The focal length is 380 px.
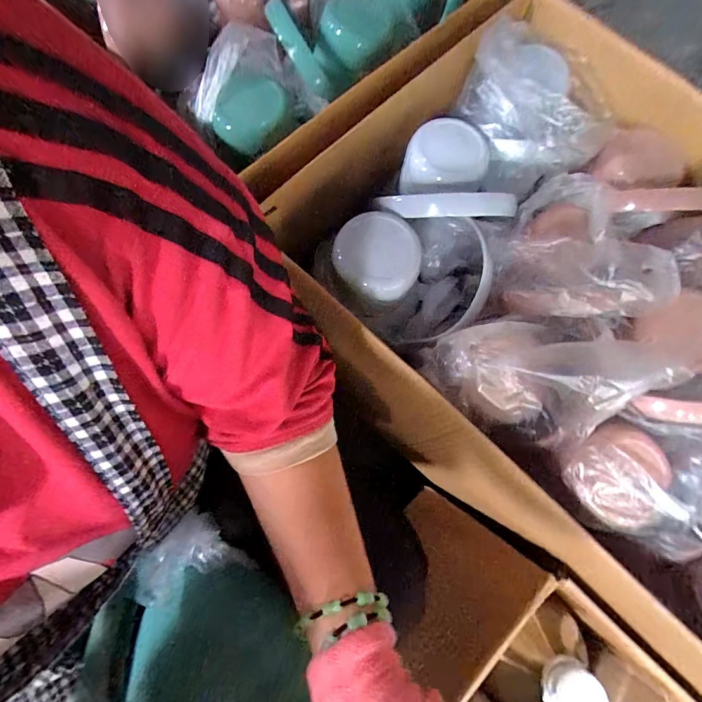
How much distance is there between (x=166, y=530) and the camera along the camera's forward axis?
1.040 feet

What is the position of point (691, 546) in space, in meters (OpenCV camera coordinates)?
(0.319, 0.183, 0.357)

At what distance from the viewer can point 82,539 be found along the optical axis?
19.3 cm

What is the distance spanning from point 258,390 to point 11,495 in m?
0.119

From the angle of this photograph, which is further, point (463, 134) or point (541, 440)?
point (463, 134)

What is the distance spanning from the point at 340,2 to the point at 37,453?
649 mm

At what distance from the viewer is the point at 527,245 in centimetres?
40.6

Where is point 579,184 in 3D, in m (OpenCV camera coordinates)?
(0.240, -0.175, 0.402)

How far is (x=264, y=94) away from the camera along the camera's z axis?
47.4 centimetres

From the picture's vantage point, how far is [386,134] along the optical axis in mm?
442

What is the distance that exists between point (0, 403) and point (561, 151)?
1.662 ft

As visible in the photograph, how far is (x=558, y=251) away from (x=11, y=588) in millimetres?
481

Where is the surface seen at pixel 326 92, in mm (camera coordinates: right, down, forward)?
(-31, -325, 479)

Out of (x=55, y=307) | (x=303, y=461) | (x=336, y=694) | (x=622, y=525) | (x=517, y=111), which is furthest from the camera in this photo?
(x=517, y=111)

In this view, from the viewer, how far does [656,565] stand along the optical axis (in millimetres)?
390

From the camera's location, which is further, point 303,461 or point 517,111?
point 517,111

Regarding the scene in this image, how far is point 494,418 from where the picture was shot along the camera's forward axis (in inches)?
15.00

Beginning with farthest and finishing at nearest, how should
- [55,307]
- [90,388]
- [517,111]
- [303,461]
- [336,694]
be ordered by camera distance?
[517,111] → [303,461] → [336,694] → [90,388] → [55,307]

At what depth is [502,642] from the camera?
0.383 meters

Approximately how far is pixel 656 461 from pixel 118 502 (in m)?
0.444

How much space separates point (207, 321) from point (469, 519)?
17.65 inches

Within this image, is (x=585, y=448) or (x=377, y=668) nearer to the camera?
(x=377, y=668)

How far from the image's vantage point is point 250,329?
0.709ft
